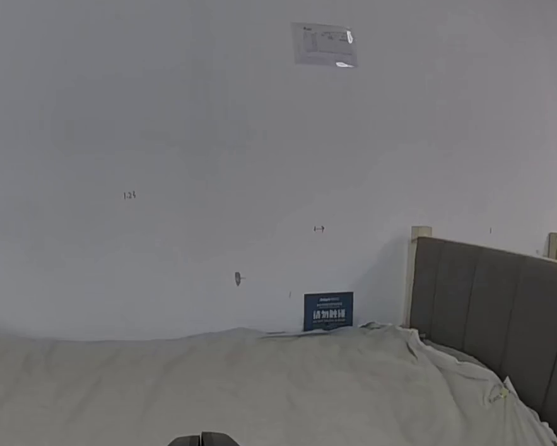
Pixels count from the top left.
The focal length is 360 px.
**Question:** Let me know the depth of pixel (248, 316). Use cm. Return JSON.
**Answer:** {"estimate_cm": 117.0}

**Question:** Tell me the distance from the viewpoint to pixel (5, 64). Use cm. Return JSON.
**Answer:** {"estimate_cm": 97.6}

**Question:** Work out how far pixel (36, 204) is from the camera's viewpoint. Use cm. Return JSON.
**Answer:** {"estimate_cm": 102.4}

**Question:** Where along the depth axis is pixel (195, 303), counting from the camera? Use cm. Return JSON.
**Answer:** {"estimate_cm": 113.5}

**Question:** Pixel (119, 92) is less than 80cm from camera, true? Return JSON.
**Answer:** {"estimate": false}

